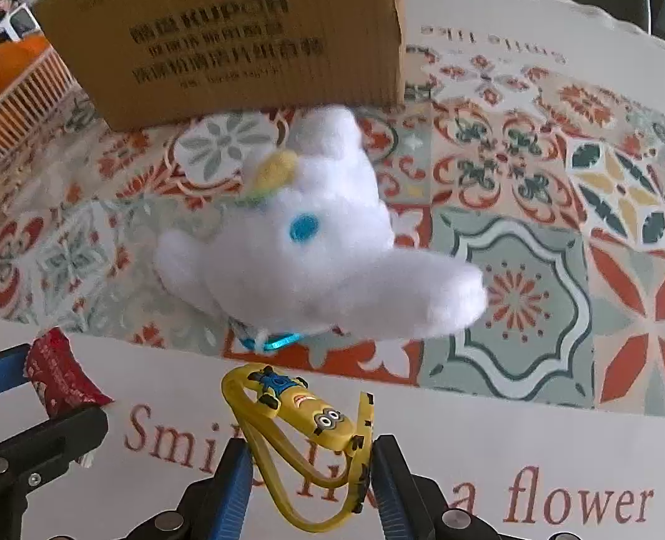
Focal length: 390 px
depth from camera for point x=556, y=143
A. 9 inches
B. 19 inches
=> A
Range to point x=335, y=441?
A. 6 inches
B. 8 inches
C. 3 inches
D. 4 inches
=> D
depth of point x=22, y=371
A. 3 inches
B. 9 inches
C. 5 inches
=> C
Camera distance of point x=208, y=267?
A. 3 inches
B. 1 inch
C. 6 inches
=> C
